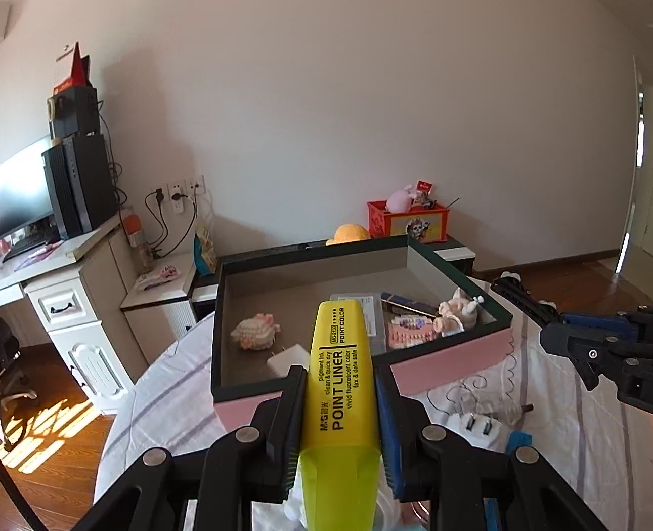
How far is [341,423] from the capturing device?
0.278ft

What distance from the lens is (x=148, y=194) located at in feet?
4.02

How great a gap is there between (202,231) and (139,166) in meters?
0.45

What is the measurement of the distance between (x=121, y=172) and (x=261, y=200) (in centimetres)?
68.8

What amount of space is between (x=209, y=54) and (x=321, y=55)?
491 mm

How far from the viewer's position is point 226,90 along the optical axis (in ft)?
3.74

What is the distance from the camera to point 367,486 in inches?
3.05

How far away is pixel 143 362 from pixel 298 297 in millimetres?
1056

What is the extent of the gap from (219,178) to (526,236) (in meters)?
1.88

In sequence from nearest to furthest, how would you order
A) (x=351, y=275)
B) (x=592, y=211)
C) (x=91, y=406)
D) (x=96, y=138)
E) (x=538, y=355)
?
1. (x=538, y=355)
2. (x=351, y=275)
3. (x=96, y=138)
4. (x=91, y=406)
5. (x=592, y=211)

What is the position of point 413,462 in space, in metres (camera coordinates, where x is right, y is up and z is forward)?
(0.021, -0.047, 0.062)

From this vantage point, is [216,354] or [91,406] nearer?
[216,354]

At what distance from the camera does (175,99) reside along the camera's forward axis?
109.5cm

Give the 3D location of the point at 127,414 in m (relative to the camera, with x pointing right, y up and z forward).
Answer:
(-0.207, -0.147, 0.245)

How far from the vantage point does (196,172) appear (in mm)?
1249

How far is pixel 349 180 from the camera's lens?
1.42m

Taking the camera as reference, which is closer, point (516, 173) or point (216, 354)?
point (216, 354)

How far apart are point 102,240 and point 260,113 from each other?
82.1cm

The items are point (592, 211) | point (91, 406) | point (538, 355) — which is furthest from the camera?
point (592, 211)

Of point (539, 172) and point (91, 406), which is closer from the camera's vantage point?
point (91, 406)

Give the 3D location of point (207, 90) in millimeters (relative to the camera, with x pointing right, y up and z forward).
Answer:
(-511, 759, 1116)

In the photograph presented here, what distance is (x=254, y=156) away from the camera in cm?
128.4

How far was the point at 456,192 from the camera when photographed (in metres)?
1.55
